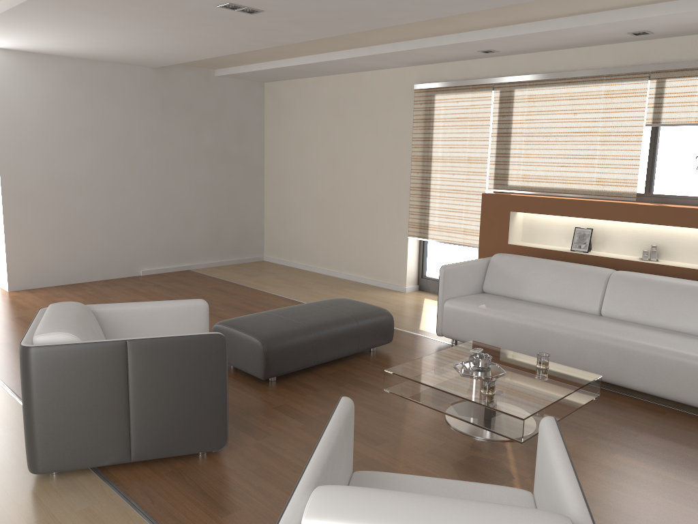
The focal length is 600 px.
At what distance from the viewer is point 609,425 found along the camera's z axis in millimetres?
3566

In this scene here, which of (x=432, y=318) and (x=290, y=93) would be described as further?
(x=290, y=93)

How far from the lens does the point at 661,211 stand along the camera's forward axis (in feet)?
15.9

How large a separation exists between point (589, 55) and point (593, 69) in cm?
15

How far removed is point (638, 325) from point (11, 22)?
5.40 metres

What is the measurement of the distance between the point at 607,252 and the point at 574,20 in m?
2.05

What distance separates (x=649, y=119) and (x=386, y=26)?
2.26 m

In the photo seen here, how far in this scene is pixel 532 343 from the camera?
4.44 meters

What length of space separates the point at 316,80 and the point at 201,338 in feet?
17.9

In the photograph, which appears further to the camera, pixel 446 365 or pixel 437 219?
pixel 437 219

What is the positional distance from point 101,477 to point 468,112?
187 inches

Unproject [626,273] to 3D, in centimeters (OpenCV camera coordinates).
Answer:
(212, 9, 461)

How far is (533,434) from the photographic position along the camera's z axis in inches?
119

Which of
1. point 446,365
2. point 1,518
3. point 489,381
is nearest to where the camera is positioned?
point 1,518

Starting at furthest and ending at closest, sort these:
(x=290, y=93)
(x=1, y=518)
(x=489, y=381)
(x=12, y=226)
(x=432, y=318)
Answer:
(x=290, y=93)
(x=12, y=226)
(x=432, y=318)
(x=489, y=381)
(x=1, y=518)

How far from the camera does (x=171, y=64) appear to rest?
6924mm

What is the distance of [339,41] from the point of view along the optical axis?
18.8ft

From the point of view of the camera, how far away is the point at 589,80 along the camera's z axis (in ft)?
17.1

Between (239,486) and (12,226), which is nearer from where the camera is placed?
(239,486)

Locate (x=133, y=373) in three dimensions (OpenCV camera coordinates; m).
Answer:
(-1.00, 0.52, 2.82)

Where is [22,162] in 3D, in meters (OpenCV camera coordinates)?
(-3.46, -1.05, 6.41)

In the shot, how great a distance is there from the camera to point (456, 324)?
4.91m

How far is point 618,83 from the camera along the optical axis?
5.05 meters
